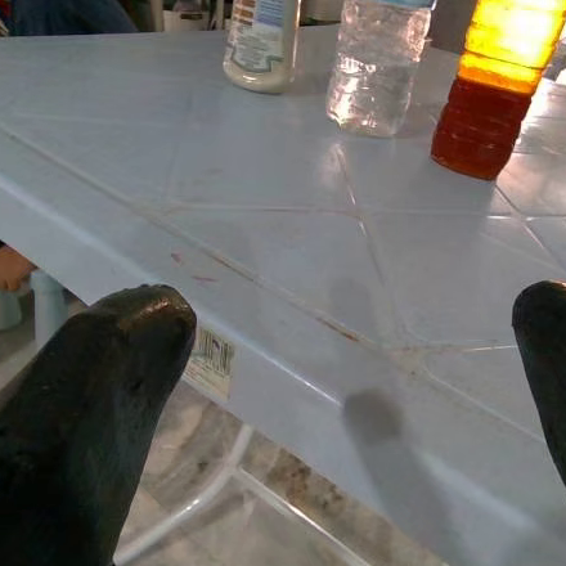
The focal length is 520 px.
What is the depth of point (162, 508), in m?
0.920
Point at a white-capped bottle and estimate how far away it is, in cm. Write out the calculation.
Location: (260, 53)
Edge pixels: (232, 23), (297, 32)
Apparent span = sqrt((297 - 232)^2 + (32 - 23)^2) = 66 px
Actual span ≈ 5.4 cm
Depth = focal length * actual span / apparent span = 520 * 5.4 / 66 = 42.5 cm
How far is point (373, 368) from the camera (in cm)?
18.5
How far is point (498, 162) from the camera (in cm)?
36.4
